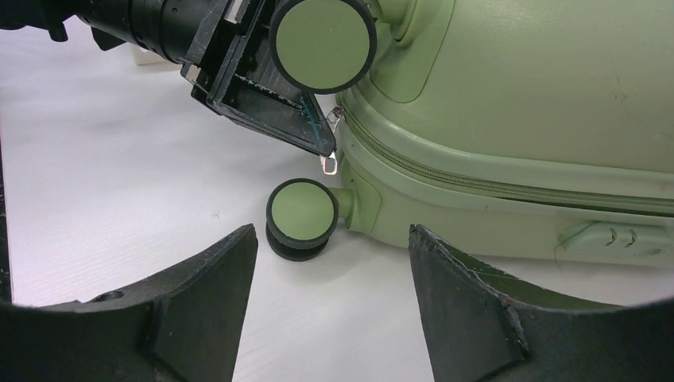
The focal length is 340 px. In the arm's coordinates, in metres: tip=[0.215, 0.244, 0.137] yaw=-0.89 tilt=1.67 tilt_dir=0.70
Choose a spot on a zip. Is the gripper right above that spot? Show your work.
Zip: at (635, 204)
Where the gripper would land: (298, 344)
Error right in the picture: about 0.206 m
Error up in the picture: about 0.059 m
Picture right, in the arm's axes = (cos(yaw), sin(yaw)) = (cos(-0.89), sin(-0.89)) = (0.629, -0.777)
Picture up, in the arm's axes = (-sin(yaw), cos(yaw)) = (0.777, 0.629)
Move = error right * picture right + error up * picture up = 0.206 * (0.629, -0.777) + 0.059 * (0.777, 0.629) = (0.175, -0.123) m
Goal = tip + move = (0.215, 0.244) + (0.175, -0.123) = (0.390, 0.121) m
Length of the move = sqrt(0.175^2 + (-0.123)^2) = 0.214 m
Lined up (within 0.02 m)? 0.214 >= 0.02, so no
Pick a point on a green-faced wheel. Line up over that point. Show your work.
Green-faced wheel: at (303, 206)
Where the gripper would land: (298, 344)
Error right in the picture: about -0.008 m
Error up in the picture: about 0.080 m
Picture right, in the arm's axes = (cos(yaw), sin(yaw)) = (cos(-0.89), sin(-0.89)) = (0.629, -0.777)
Picture up, in the arm's axes = (-sin(yaw), cos(yaw)) = (0.777, 0.629)
Move = error right * picture right + error up * picture up = -0.008 * (0.629, -0.777) + 0.080 * (0.777, 0.629) = (0.057, 0.057) m
Goal = tip + move = (0.215, 0.244) + (0.057, 0.057) = (0.272, 0.301) m
Length of the move = sqrt(0.057^2 + 0.057^2) = 0.081 m
Lined up already (within 0.02 m)? 0.081 >= 0.02, so no
